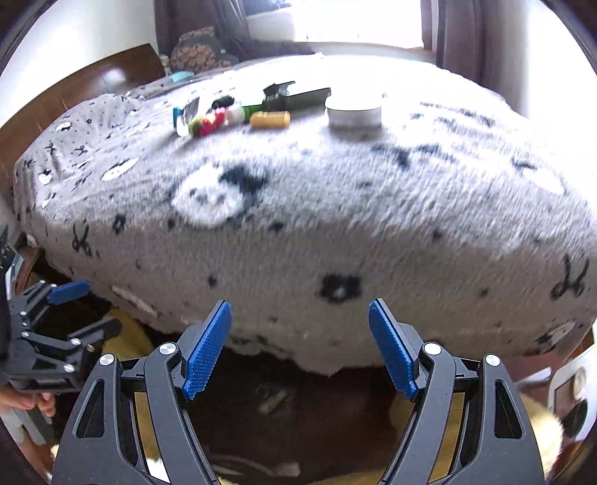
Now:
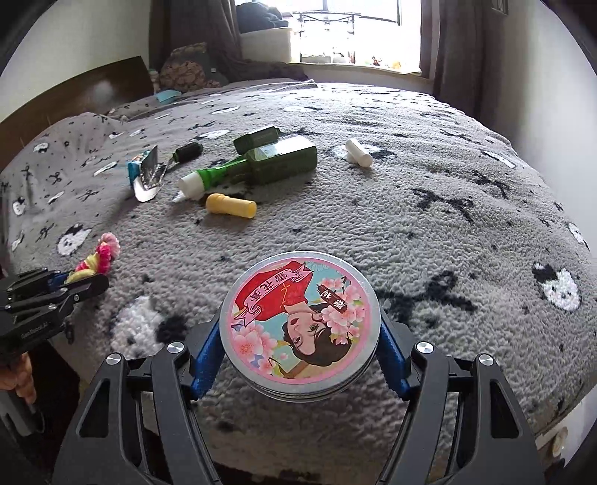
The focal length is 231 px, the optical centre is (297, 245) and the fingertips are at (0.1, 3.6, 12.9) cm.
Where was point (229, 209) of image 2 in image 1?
[269, 120]
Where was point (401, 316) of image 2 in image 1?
[400, 157]
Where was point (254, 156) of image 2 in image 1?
[284, 94]
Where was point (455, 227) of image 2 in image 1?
[440, 129]
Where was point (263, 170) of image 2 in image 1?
[292, 102]
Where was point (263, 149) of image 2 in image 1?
[289, 89]
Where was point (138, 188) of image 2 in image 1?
[181, 126]
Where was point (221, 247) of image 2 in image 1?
[266, 138]
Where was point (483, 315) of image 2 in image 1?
[466, 166]
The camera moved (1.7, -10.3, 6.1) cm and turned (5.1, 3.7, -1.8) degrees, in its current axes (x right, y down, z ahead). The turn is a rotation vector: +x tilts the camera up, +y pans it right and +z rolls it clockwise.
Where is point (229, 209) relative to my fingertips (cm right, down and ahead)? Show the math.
Match in image 1: (269, 120)
Lens distortion: too large to triangulate
Depth ≈ 21.1 cm
Right of the camera ≈ -6.5 cm
Down from the camera ≈ -3.5 cm
From the fingertips = (right, down, depth) − fingertips = (-6.5, -3.5, 21.1) − (0.1, 3.6, 12.9) = (-6.6, -7.1, 8.2) cm
Between the fingers? no
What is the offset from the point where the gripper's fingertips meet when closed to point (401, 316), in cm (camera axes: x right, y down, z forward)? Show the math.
Match in image 1: (400, 157)
Lens distortion: too large to triangulate
Depth ≈ 12.8 cm
Right of the camera ≈ 6.5 cm
Down from the camera ≈ 4.4 cm
From the fingertips = (right, down, depth) − fingertips = (6.5, 4.4, 12.8) − (0.1, 3.6, 12.9) = (6.4, 0.8, -0.1) cm
Between the fingers? no
